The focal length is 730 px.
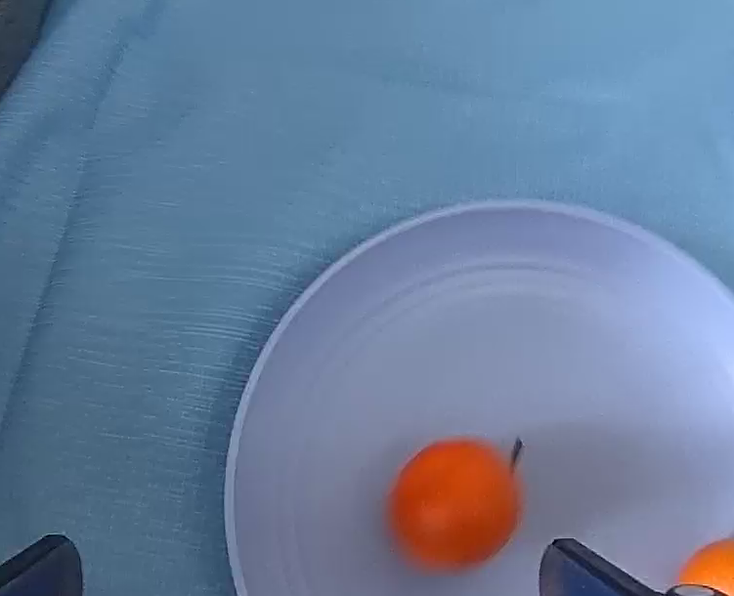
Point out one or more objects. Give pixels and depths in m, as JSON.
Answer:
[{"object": "pale lilac plate", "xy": [579, 303], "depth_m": 0.244}]

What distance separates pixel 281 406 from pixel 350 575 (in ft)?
0.174

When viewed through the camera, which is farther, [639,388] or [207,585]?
[639,388]

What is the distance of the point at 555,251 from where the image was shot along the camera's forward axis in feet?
0.801

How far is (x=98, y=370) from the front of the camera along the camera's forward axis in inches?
8.97

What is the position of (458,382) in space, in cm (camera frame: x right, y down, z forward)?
(2.9, 2.6, 22.9)

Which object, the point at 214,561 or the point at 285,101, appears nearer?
the point at 214,561

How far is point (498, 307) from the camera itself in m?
0.239

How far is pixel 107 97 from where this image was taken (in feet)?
0.898

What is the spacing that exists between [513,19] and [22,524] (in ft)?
0.940

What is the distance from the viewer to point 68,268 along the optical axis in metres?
0.243

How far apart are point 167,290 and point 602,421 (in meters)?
0.153

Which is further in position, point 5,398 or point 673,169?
point 673,169

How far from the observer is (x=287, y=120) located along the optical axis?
0.909 feet

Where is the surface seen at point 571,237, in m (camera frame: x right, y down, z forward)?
(0.070, -0.021, 0.243)

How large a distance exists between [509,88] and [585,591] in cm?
22.8

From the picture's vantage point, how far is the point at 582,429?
8.96 inches

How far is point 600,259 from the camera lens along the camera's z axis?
24.4 centimetres
